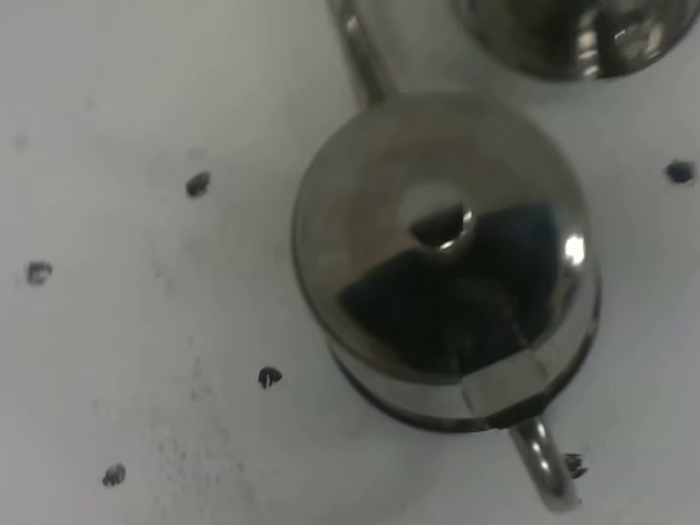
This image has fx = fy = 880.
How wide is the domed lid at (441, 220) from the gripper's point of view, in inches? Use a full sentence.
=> To fit around the domed lid at (441, 220), the fingers should spread 2.9 in.
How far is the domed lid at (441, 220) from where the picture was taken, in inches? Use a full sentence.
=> Measured from the camera, the domed lid at (441, 220) is 8.3 in away.
